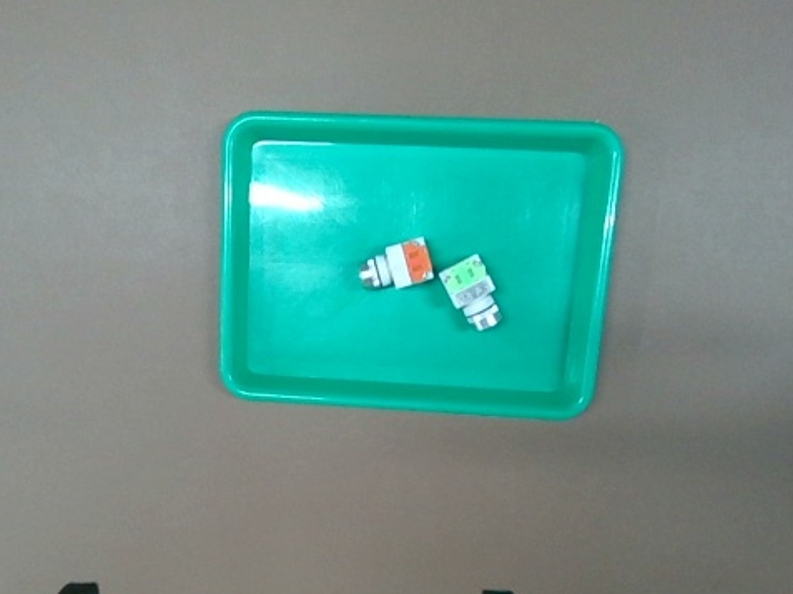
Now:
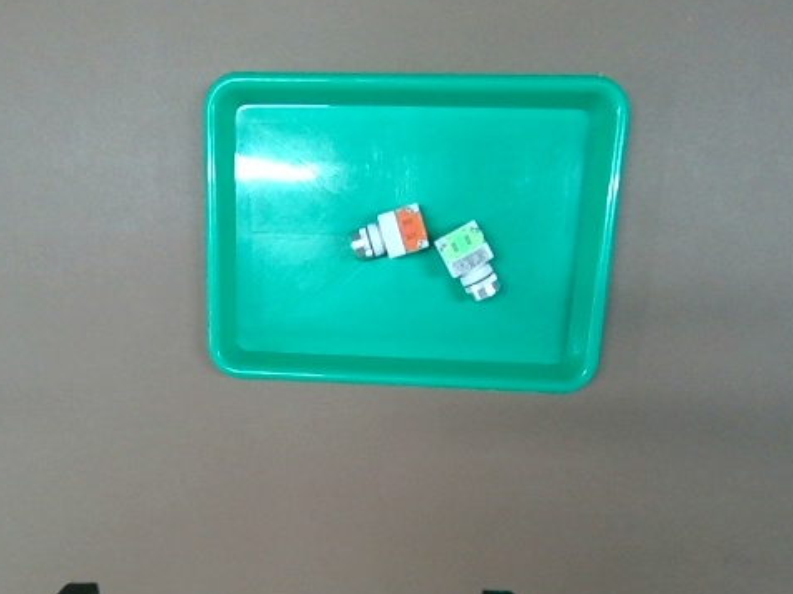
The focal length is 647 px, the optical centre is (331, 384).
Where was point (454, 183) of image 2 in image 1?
[459, 219]
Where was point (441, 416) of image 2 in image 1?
[443, 440]
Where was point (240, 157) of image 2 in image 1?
[255, 190]
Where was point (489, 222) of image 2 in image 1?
[491, 256]
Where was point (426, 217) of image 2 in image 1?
[431, 250]
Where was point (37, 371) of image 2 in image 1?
[52, 390]
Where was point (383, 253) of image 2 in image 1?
[389, 283]
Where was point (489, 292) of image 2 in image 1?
[490, 322]
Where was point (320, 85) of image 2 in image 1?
[333, 125]
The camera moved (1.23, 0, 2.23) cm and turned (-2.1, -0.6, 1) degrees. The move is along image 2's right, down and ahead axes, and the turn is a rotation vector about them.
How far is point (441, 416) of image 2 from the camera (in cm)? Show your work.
Match in image 1: (443, 440)
Lens distortion: small
Without the rotation = (443, 440) rotated by (2.1, 0.6, -1) degrees = (450, 414)
Disparity in x = 450 - 441 = 9 px, too small to triangulate
Depth: about 59.4 cm
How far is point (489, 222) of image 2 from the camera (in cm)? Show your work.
Match in image 1: (491, 256)
Lens distortion: small
Without the rotation = (491, 256) rotated by (2.1, 0.6, -1) degrees = (497, 228)
Disparity in x = 497 - 489 = 8 px, too small to triangulate
Depth: about 54.7 cm
